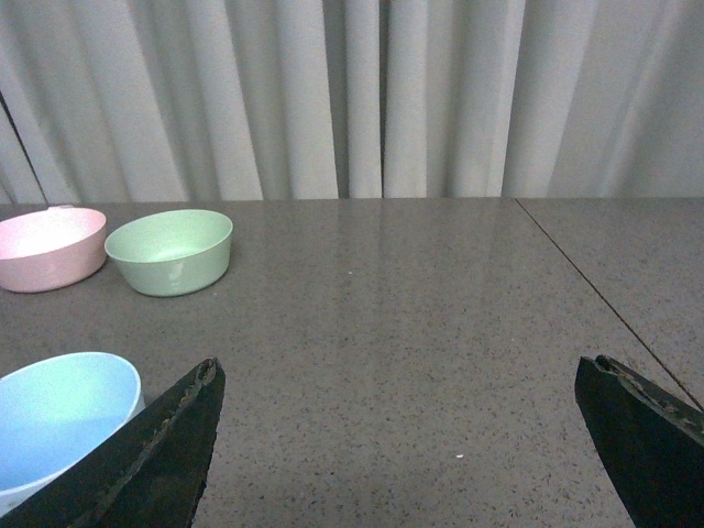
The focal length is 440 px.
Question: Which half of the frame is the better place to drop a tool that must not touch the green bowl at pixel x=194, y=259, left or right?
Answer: right

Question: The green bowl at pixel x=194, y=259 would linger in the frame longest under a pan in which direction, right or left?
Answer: left

